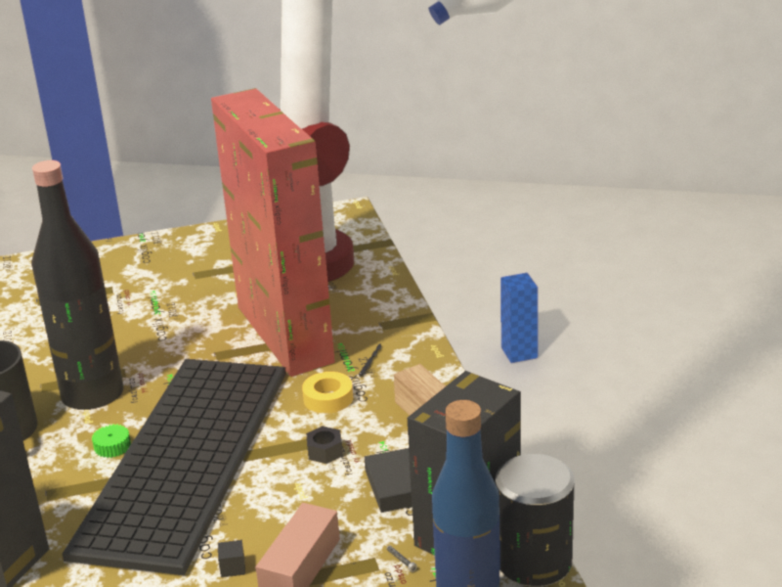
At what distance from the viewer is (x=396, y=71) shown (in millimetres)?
3873

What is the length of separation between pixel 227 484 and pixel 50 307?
0.295 meters

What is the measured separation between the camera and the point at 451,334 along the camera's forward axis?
325.2 cm

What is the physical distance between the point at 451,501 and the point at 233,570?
0.271 m

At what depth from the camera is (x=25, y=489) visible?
129.0 centimetres

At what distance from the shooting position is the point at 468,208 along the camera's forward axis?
12.575 feet

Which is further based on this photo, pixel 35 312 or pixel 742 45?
pixel 742 45

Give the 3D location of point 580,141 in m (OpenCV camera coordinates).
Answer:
(0.557, -0.448, 3.853)

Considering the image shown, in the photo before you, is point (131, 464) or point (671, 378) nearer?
point (131, 464)

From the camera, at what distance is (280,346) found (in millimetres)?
1599

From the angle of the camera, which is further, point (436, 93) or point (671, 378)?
point (436, 93)

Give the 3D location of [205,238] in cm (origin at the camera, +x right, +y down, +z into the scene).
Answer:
(-27.1, -8.1, 191.6)

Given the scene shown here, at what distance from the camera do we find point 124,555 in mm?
1309

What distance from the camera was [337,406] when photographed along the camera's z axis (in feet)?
4.992

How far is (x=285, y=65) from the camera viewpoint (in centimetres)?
166.5

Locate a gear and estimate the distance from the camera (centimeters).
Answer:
(110, 441), 147.0 centimeters

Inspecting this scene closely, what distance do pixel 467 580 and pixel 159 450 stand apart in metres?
0.431

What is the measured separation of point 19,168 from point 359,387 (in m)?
2.968

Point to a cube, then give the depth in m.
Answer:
(231, 559), 1.284 m
